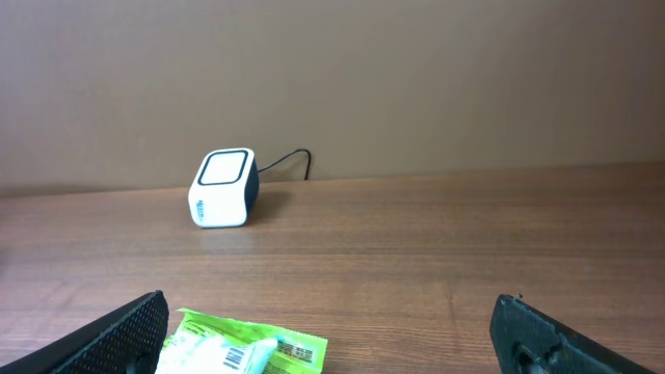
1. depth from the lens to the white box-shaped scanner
501 mm.
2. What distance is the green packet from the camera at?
265 mm.
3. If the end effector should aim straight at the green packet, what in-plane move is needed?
27 mm left, 163 mm down.
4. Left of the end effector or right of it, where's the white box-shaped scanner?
Left.
